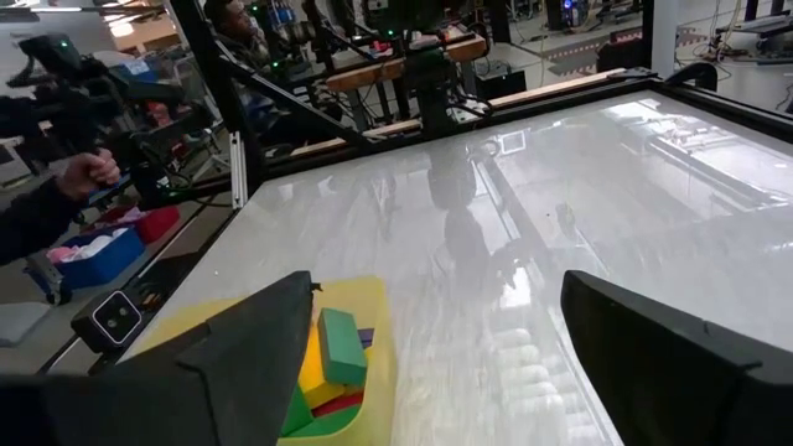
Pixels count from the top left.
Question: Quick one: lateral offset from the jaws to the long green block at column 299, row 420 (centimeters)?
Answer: Taken left-right from the claw, the long green block at column 299, row 420 is located 6.7 cm left.

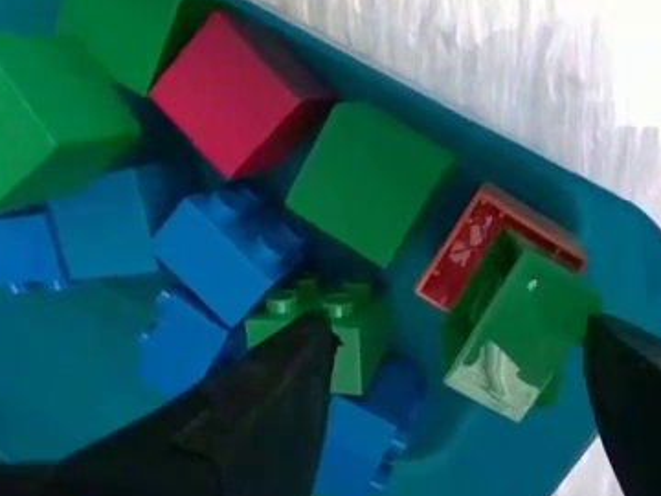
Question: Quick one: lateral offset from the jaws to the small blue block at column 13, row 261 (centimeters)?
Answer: Taken left-right from the claw, the small blue block at column 13, row 261 is located 12.6 cm left.

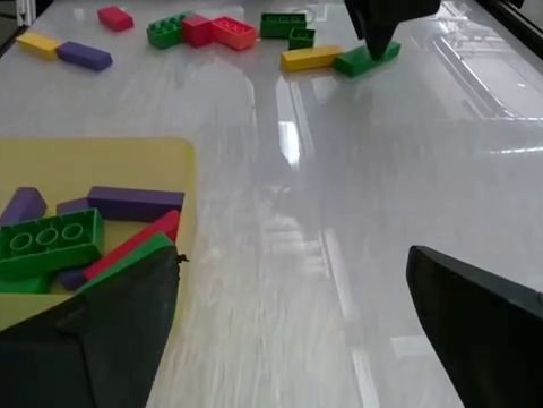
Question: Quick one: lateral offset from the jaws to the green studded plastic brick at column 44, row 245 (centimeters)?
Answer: Taken left-right from the claw, the green studded plastic brick at column 44, row 245 is located 14.8 cm left.

